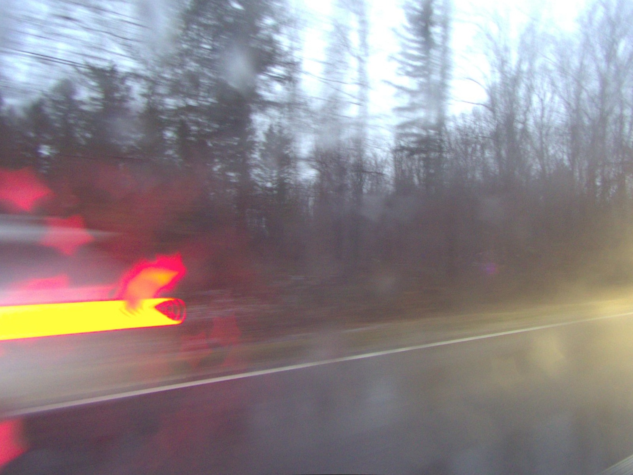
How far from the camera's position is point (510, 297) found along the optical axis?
15748mm

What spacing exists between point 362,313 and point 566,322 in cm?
565

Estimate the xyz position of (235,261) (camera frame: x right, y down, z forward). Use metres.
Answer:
(-0.55, 0.15, 2.72)

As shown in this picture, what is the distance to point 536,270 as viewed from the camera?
1646 cm

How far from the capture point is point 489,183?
67.6 ft

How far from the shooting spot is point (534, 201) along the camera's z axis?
20798 millimetres

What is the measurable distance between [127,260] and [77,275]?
268mm

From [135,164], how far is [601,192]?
33.8 meters

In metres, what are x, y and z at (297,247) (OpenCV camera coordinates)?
(-1.06, 0.53, 22.52)

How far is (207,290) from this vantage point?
258 centimetres

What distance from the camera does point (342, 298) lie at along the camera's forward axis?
39.3 feet

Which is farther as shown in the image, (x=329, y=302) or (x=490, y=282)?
(x=490, y=282)

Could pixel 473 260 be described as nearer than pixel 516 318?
No

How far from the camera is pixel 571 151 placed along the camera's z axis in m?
27.9

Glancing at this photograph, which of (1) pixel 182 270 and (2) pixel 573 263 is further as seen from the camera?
(2) pixel 573 263

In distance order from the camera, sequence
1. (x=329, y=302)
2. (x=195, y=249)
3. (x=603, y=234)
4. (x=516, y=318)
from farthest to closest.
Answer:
(x=603, y=234) → (x=329, y=302) → (x=516, y=318) → (x=195, y=249)

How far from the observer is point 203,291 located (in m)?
2.56

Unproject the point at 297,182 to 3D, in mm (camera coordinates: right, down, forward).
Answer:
(-936, -2704, 20145)

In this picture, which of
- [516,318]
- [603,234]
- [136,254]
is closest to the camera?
[136,254]

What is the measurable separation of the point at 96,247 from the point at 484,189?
21.3 meters

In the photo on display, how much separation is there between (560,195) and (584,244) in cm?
899

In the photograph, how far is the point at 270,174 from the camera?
19847mm

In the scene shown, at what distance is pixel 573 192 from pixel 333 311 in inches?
916
